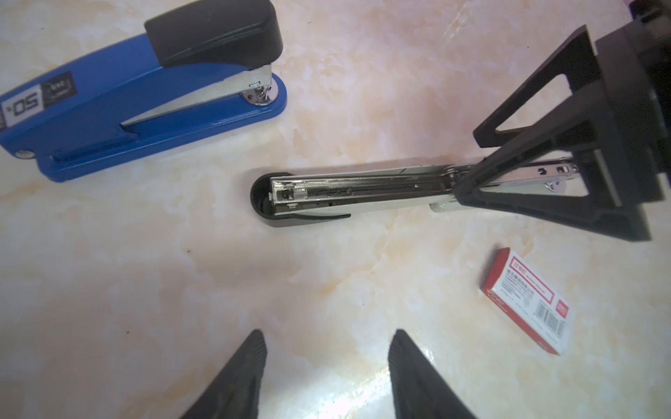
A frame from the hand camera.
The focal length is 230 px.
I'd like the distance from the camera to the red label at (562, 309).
18.5 centimetres.
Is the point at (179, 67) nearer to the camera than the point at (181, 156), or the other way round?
The point at (179, 67).
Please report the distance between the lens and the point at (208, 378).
12.9 centimetres.
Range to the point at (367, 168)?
18.7 centimetres.
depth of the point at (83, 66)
11.3 centimetres.
